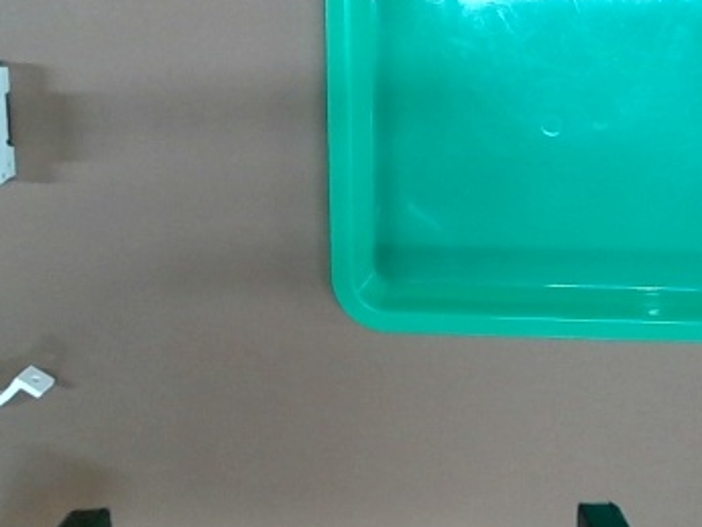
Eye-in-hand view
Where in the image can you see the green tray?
x=353, y=108

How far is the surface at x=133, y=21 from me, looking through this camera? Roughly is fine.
50 cm

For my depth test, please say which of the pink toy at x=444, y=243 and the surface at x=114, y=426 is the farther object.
pink toy not found

